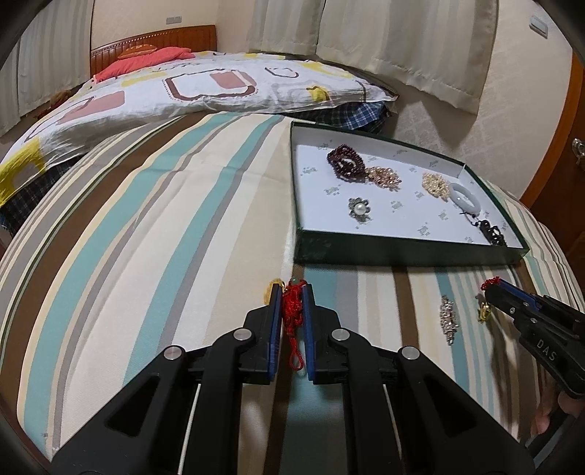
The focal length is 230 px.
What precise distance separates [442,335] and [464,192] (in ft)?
0.91

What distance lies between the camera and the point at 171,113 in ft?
1.29

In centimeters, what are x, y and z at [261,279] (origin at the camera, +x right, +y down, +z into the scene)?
(-2.2, 3.0, 15.4)

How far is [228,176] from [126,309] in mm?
166

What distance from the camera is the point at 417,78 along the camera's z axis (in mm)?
661

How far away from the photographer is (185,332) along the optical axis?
0.12m

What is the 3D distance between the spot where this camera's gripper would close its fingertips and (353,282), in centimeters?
5.4

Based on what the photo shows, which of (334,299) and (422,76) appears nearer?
(334,299)

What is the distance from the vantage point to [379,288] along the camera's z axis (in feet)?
0.52

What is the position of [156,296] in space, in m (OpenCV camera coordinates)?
(-0.094, 0.042, 0.131)

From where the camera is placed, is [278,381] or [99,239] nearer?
[278,381]

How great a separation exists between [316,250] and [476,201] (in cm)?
31.5

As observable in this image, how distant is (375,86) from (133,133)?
924mm

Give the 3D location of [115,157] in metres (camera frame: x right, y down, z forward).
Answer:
(-0.270, -0.120, 0.249)

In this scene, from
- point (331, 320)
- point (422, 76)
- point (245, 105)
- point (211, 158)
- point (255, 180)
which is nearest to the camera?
point (331, 320)

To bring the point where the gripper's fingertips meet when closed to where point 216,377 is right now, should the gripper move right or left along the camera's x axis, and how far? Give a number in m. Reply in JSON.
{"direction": "left", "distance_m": 0.022}

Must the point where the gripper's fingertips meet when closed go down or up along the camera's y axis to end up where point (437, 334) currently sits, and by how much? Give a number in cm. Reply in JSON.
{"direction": "down", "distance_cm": 4.1}

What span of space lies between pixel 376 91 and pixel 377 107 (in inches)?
4.72

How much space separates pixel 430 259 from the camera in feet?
0.56

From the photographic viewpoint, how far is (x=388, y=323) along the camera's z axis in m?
0.14

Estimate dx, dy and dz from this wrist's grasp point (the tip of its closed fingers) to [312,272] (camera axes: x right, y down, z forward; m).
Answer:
(0.015, -0.008, 0.031)

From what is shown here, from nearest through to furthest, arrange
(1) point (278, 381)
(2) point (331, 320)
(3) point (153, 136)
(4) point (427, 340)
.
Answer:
(2) point (331, 320)
(1) point (278, 381)
(4) point (427, 340)
(3) point (153, 136)

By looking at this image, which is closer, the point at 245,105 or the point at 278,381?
the point at 278,381

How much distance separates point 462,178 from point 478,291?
0.26m

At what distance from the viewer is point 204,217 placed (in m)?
0.19

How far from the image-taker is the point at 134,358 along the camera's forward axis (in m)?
0.10

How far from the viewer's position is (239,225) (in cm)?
18.4
